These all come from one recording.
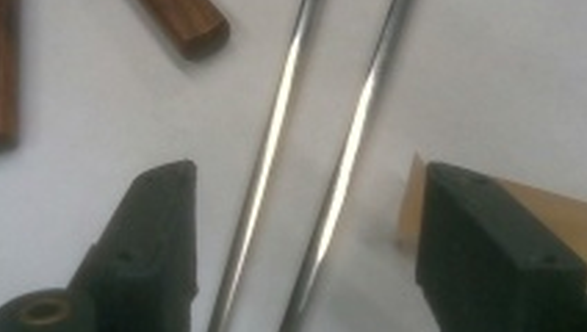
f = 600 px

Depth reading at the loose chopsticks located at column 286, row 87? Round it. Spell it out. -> seventeen centimetres
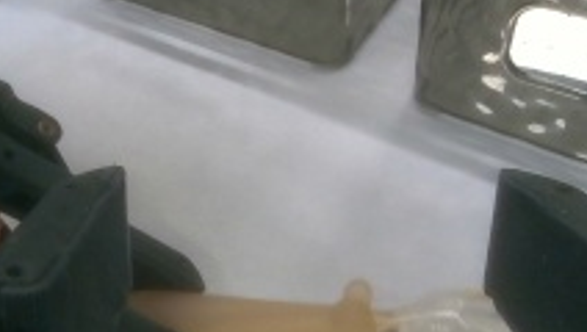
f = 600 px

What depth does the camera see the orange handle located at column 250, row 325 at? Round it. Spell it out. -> eighteen centimetres
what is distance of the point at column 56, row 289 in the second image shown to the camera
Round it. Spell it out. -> six centimetres
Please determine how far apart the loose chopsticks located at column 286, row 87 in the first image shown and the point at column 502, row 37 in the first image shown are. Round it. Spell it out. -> six centimetres
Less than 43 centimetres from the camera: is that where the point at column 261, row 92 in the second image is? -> yes
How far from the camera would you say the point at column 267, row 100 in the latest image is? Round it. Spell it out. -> twenty-six centimetres
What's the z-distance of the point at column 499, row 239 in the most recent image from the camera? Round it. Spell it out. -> ten centimetres
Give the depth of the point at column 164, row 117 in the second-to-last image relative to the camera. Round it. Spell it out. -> seventeen centimetres
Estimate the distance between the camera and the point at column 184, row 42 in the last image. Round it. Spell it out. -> twenty-nine centimetres
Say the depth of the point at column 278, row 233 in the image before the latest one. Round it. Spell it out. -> fifteen centimetres
